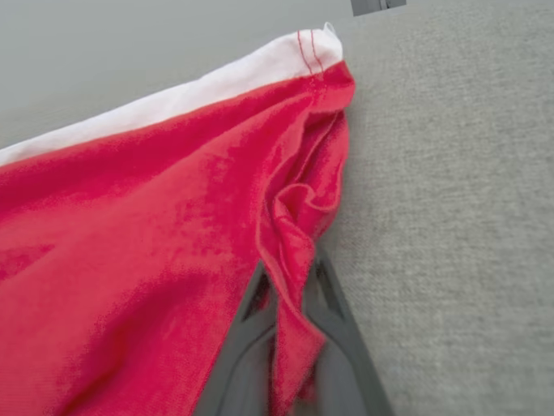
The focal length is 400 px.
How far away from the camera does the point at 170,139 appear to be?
0.537ft

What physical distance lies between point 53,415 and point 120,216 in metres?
0.065

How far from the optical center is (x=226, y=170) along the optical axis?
138 mm

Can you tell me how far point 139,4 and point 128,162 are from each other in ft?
1.641

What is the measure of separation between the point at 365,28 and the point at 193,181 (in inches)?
5.81

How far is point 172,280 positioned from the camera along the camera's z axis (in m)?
0.114

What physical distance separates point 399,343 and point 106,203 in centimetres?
12.3

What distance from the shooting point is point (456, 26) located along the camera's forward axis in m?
0.193

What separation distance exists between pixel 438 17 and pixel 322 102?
4.24 inches

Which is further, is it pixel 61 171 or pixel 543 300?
pixel 61 171

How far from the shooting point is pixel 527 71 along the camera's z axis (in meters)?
0.146

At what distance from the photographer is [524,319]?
0.082 metres

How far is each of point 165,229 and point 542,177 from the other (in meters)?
0.111

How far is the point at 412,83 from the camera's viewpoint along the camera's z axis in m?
0.164

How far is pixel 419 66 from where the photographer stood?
0.173 meters

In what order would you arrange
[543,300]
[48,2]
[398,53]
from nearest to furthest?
[543,300] → [398,53] → [48,2]

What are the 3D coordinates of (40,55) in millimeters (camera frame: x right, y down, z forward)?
(-386, -248, 665)

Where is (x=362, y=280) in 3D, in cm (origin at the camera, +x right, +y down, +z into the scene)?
(2.2, 1.9, 10.2)

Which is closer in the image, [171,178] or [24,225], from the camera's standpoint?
[171,178]

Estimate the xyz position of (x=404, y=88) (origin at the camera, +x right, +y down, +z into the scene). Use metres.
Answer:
(0.052, -0.048, 0.163)

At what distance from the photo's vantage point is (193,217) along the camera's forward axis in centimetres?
12.9

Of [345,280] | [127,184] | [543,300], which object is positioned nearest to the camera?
[543,300]

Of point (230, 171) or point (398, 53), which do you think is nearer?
point (230, 171)
